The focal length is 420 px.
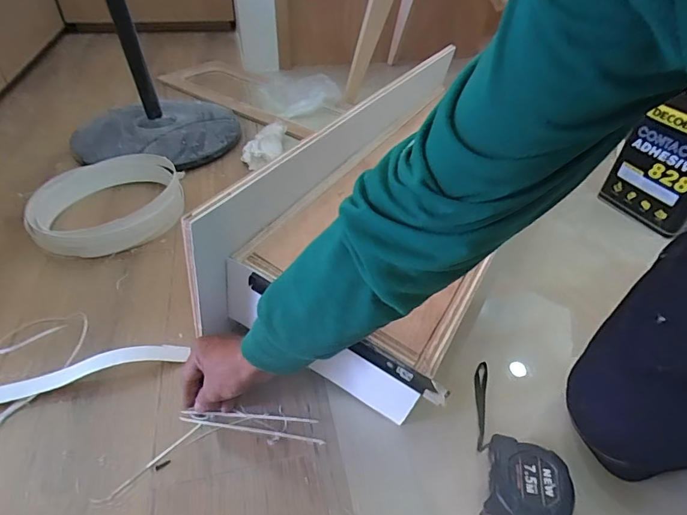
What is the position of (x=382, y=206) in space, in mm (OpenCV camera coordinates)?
(27, -35, 292)

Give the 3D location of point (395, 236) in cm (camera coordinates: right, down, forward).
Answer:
(3.5, -1.5, 28.6)

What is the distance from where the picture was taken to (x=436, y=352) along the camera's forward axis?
434 mm

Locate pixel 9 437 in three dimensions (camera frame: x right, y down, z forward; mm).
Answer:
(-371, 200, 466)

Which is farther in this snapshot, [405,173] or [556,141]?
[405,173]

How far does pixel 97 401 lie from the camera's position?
51.1 centimetres

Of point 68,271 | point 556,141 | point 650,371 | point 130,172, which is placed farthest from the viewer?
point 130,172

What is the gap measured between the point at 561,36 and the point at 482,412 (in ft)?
1.44

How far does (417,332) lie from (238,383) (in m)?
0.20

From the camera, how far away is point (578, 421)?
45.4 centimetres

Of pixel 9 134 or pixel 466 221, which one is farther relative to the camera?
pixel 9 134

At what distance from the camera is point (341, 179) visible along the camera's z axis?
60.0 centimetres

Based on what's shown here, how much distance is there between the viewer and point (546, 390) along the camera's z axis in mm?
676

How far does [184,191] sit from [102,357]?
1.386 feet

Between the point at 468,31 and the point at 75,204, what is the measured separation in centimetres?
138.7

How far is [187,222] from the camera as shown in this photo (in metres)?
0.40

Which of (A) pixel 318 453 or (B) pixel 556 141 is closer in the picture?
(B) pixel 556 141

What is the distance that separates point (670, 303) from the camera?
0.40 meters

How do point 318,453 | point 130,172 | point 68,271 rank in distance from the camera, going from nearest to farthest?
point 318,453
point 68,271
point 130,172

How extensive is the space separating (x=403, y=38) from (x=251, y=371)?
1.33 meters

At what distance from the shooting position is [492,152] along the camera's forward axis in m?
0.23

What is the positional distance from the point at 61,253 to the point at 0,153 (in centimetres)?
46.1

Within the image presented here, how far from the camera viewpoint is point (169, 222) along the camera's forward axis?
748 millimetres
